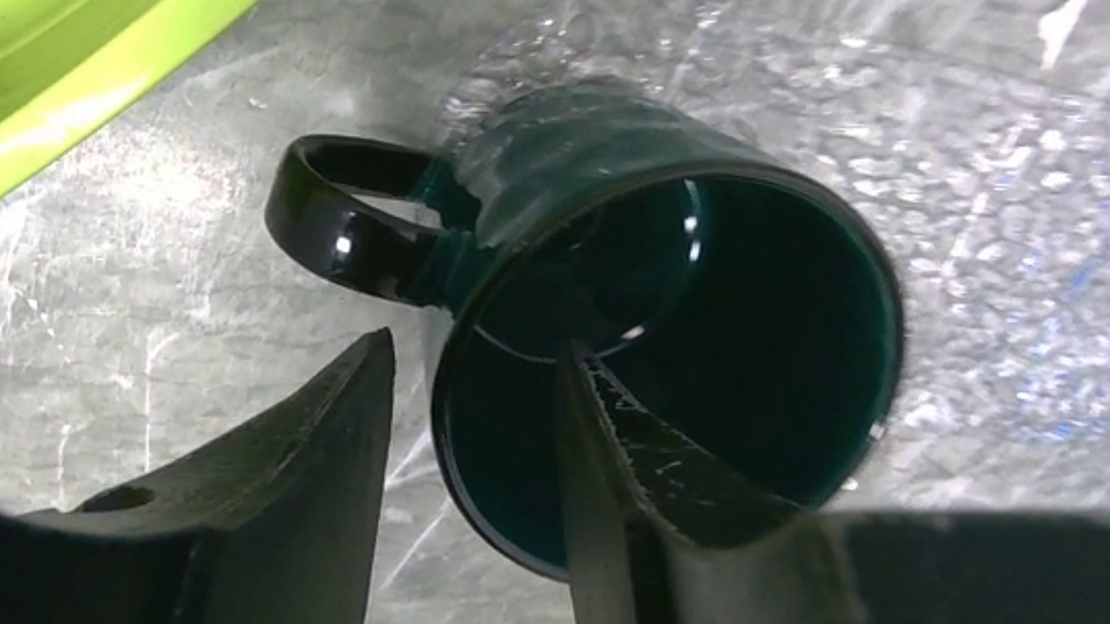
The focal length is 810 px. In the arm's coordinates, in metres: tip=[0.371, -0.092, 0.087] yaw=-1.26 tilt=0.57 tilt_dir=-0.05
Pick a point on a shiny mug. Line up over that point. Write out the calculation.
Shiny mug: at (532, 170)
Where the gripper would land: (427, 226)
Gap right in the picture ≈ 0.011 m
Gap up in the picture ≈ 0.032 m
Picture right, in the arm's axes = (cos(yaw), sin(yaw)) = (cos(-1.26), sin(-1.26)) = (0.306, -0.952)
Picture up, in the arm's axes = (-sin(yaw), cos(yaw)) = (0.952, 0.306)
Move = gap right × picture right + gap up × picture up = 0.011 × (0.306, -0.952) + 0.032 × (0.952, 0.306) = (0.034, -0.001) m
New position = tip + move = (0.371, -0.092) + (0.034, -0.001) = (0.405, -0.093) m
Length of the move = √(0.034² + (-0.001)²) = 0.034 m
Lined up before the move (within 0.02 m)? 0.034 ≥ 0.02, so no
